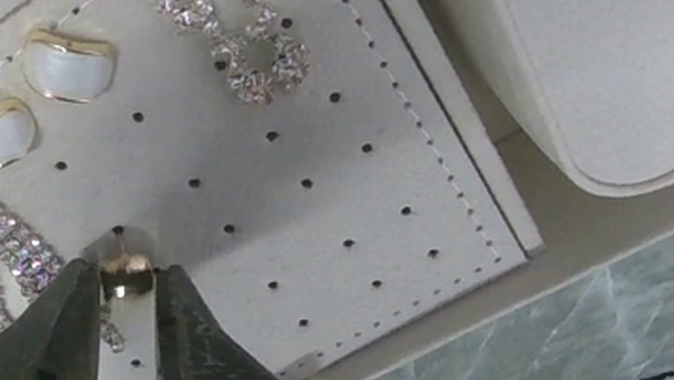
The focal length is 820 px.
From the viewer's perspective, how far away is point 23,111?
0.122 m

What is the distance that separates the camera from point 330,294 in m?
0.162

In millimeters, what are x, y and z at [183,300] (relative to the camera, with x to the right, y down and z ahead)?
(-22, 16, 116)

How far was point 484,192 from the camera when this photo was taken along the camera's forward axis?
15.6 cm

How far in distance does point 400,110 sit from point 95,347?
0.066 metres

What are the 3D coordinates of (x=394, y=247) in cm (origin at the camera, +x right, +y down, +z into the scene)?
(1.0, 1.1, 15.9)

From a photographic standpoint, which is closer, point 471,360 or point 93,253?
point 93,253

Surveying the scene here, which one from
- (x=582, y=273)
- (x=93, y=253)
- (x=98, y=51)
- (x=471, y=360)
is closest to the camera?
(x=98, y=51)

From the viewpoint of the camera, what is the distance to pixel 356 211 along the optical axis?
152mm

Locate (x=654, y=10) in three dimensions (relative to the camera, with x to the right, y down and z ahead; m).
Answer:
(0.046, -0.027, 0.133)

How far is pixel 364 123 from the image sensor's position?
142mm

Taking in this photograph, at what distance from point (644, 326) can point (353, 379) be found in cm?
18.6

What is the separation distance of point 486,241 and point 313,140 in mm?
42

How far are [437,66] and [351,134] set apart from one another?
0.018 m

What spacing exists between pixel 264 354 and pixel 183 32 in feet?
0.236

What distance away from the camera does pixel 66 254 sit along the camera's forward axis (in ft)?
0.465

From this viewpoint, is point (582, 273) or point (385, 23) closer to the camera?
point (385, 23)

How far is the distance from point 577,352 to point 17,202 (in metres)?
0.243

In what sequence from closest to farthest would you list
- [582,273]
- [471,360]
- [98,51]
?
[98,51]
[582,273]
[471,360]

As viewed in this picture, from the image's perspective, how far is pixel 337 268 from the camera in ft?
0.521

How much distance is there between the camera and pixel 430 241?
16.0 cm

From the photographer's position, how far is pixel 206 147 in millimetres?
137

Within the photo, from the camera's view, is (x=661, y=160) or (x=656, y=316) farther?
(x=656, y=316)
